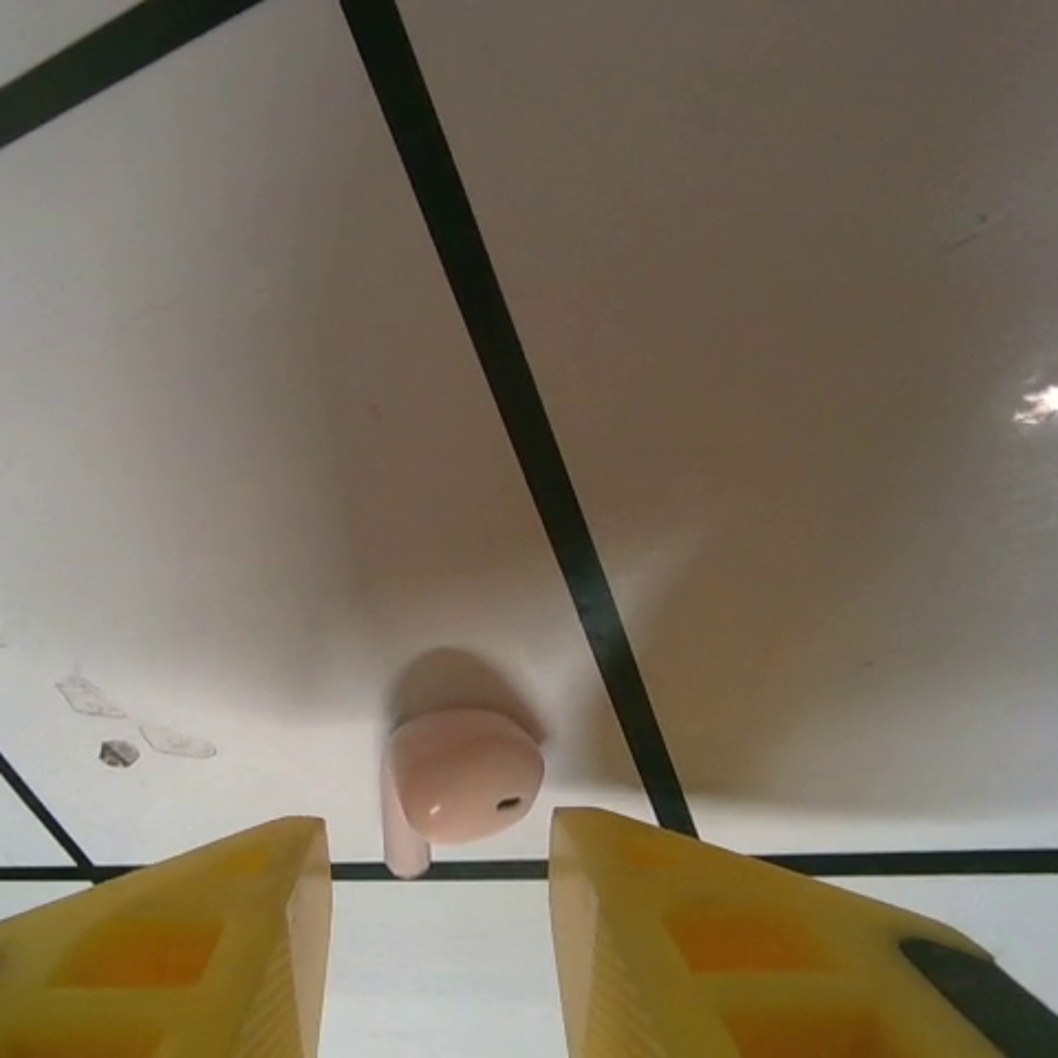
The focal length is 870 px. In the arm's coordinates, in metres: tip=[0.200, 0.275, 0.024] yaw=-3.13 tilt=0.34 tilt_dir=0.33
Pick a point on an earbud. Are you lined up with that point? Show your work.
Earbud: pixel (466, 770)
Going straight down, the gripper lands at: (443, 844)
Offset right in the image ≈ 0.002 m
Offset up in the image ≈ 0.008 m
Image right, in the arm's axes = (cos(yaw), sin(yaw)) = (cos(-3.13), sin(-3.13)) = (-1.000, -0.012)
Image up, in the arm's axes = (-sin(yaw), cos(yaw)) = (0.012, -1.000)
Move = offset right × image right + offset up × image up = 0.002 × (-1.000, -0.012) + 0.008 × (0.012, -1.000) = (-0.002, -0.008) m
Goal = tip + move = (0.200, 0.275) + (-0.002, -0.008) = (0.198, 0.267) m
Distance to move = √((-0.002)² + (-0.008)²) = 0.008 m
Lined up (within 0.02 m)? 0.008 < 0.02, so yes
